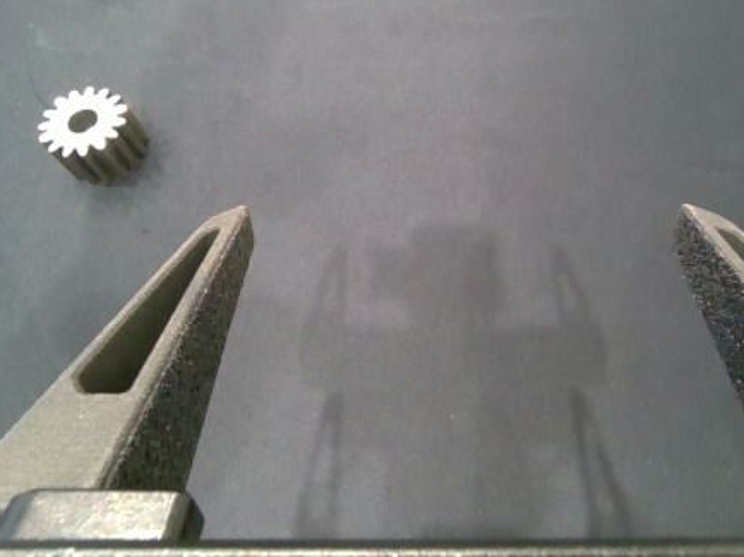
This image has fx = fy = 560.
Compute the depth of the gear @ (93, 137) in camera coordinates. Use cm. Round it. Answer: 26 cm
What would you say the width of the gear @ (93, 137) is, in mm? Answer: 47 mm
